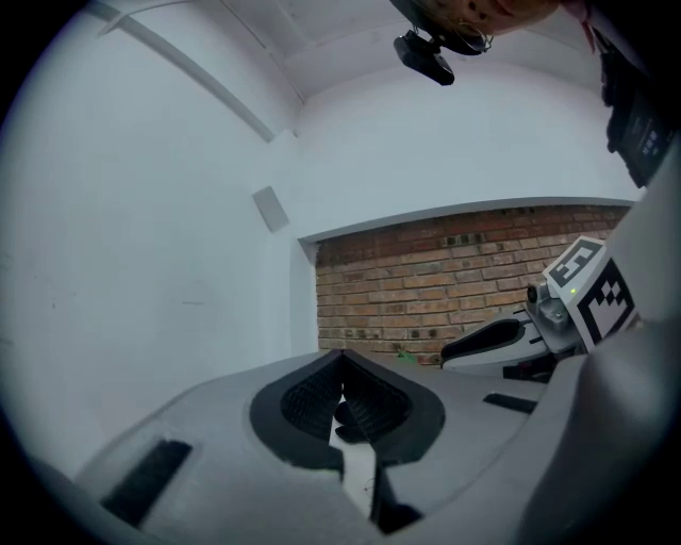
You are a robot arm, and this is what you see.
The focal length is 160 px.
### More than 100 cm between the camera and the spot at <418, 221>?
no

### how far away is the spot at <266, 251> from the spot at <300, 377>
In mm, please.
845 mm or so.

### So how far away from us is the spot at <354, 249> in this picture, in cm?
The spot at <354, 249> sits about 86.1 cm away.

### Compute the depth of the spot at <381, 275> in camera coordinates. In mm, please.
Depth: 777 mm.

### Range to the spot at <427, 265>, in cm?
It's about 69.4 cm away.

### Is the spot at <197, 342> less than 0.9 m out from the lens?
yes

